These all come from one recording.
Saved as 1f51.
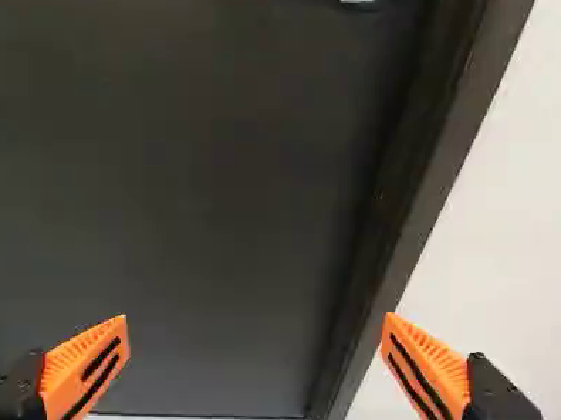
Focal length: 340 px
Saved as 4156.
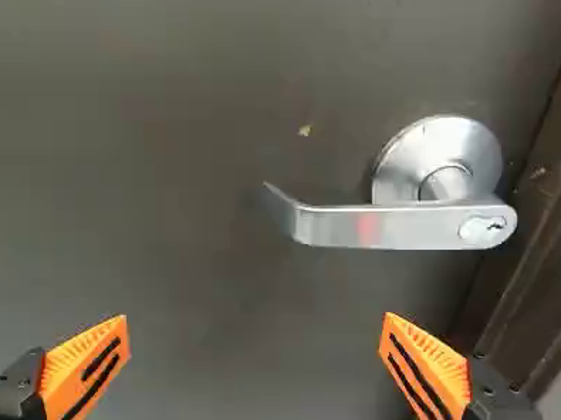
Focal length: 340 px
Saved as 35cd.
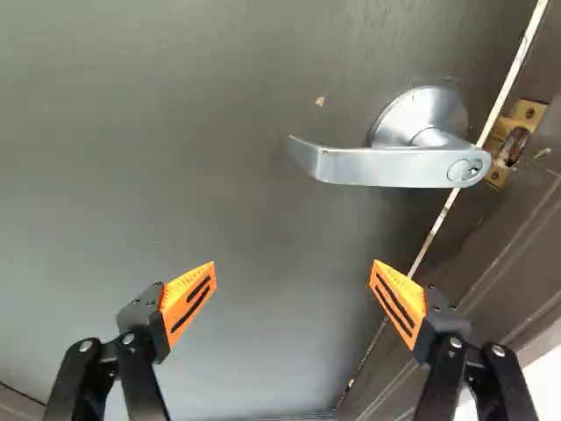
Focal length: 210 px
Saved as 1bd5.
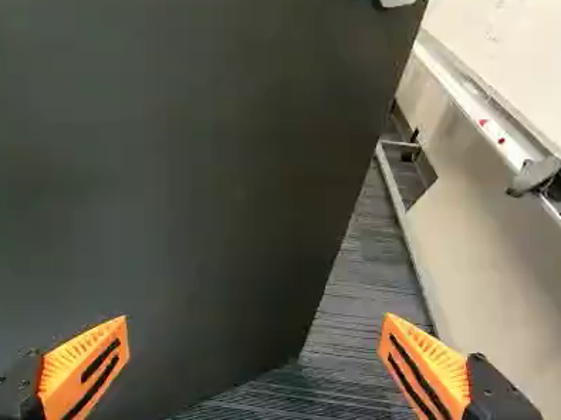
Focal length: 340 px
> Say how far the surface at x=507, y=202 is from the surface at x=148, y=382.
1.157 metres.
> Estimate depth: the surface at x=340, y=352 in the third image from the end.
0.314 metres.
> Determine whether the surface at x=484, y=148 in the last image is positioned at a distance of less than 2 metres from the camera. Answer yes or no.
Yes.
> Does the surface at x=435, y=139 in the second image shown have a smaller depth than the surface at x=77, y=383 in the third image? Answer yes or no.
No.
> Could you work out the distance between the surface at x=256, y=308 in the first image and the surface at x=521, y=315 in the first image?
0.412 metres.
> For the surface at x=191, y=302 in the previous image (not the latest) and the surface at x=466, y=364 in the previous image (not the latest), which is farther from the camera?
The surface at x=191, y=302 in the previous image (not the latest).
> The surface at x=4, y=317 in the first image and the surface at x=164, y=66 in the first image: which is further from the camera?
The surface at x=4, y=317 in the first image.
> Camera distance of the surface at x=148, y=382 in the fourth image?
0.713 metres.
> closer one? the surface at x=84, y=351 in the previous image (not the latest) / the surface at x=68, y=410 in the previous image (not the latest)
The surface at x=68, y=410 in the previous image (not the latest).
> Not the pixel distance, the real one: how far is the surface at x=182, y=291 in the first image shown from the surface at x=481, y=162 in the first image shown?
0.471 metres.
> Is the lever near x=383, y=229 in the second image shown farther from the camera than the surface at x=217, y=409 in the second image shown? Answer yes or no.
No.
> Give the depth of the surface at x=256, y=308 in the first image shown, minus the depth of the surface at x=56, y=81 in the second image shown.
0.393 metres.
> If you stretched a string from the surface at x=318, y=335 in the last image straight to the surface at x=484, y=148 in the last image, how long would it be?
0.914 metres.
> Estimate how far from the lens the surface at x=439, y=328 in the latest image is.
1.190 metres.
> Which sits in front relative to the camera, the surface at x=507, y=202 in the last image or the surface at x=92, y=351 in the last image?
The surface at x=92, y=351 in the last image.
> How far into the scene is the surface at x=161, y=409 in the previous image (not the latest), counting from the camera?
0.078 metres.
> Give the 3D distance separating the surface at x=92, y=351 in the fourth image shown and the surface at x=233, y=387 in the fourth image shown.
0.953 metres.
